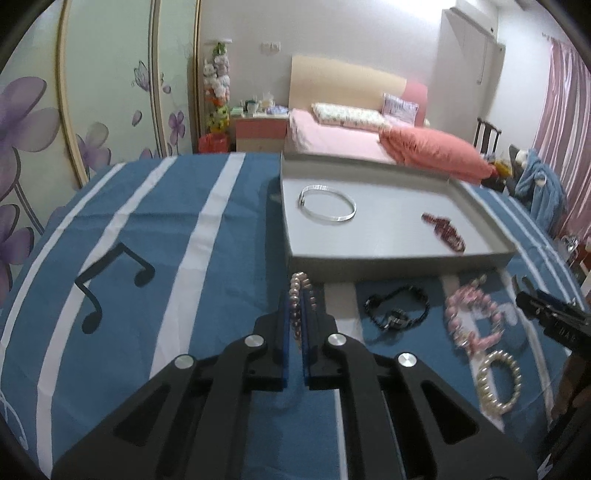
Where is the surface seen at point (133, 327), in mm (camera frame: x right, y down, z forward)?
(-130, 70, 139)

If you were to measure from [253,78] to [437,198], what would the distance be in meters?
2.074

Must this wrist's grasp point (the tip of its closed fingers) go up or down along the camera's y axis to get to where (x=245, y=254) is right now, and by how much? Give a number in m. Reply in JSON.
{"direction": "up", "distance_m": 0.022}

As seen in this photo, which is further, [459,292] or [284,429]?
[459,292]

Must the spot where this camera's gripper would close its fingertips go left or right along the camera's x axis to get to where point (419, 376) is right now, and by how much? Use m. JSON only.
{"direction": "right", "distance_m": 0.041}

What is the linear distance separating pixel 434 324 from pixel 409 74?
2616mm

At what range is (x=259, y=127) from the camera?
1736 millimetres

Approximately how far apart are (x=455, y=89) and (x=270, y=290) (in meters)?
3.094

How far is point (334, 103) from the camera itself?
6.130ft

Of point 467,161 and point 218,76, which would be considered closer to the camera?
point 467,161

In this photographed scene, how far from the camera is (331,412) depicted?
0.380ft

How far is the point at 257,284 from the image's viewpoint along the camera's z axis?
187 mm

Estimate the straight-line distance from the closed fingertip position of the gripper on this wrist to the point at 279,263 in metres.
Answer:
0.078

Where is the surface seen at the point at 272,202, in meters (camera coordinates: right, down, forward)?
(-0.028, -0.048, 0.276)

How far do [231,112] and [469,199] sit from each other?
6.402 feet

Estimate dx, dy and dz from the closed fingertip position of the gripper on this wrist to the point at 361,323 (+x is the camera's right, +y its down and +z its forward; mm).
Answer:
(54, 32, 38)

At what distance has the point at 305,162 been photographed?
1.062 ft

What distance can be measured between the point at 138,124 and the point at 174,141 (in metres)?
0.512

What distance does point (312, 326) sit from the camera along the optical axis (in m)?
0.089

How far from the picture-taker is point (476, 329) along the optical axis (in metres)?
0.161

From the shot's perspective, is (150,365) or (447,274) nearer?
(150,365)

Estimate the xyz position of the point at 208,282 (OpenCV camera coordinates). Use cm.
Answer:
(-7.4, 3.6, 18.2)

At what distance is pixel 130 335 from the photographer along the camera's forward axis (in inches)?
5.25

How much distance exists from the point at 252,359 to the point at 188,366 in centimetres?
2.3

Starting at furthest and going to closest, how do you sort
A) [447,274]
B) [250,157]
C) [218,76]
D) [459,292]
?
[218,76]
[250,157]
[447,274]
[459,292]

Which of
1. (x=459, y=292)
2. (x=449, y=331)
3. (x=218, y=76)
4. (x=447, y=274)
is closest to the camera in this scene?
(x=449, y=331)

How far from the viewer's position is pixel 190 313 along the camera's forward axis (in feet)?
0.521
